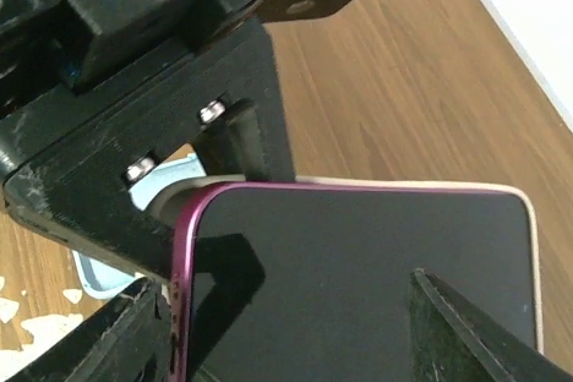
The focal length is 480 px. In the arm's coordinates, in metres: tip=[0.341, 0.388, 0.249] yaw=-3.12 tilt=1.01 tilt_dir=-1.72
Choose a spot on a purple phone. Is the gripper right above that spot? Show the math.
Purple phone: at (290, 271)
Spot straight below the gripper: (275, 312)
Gap right in the image: about 0.003 m
Gap up in the image: about 0.010 m
Image right, in the arm's axes = (cos(yaw), sin(yaw)) = (cos(-3.12), sin(-3.12)) = (-1.000, -0.022)
Image up, in the arm's axes = (-sin(yaw), cos(yaw)) = (0.022, -1.000)
Move = gap right * image right + gap up * image up = 0.003 * (-1.000, -0.022) + 0.010 * (0.022, -1.000) = (-0.003, -0.010) m
Goal = tip + move = (0.341, 0.388) + (-0.003, -0.010) = (0.338, 0.378) m
Length of the move = sqrt((-0.003)^2 + (-0.010)^2) = 0.010 m
Lined up (within 0.02 m)? 0.010 < 0.02, so yes
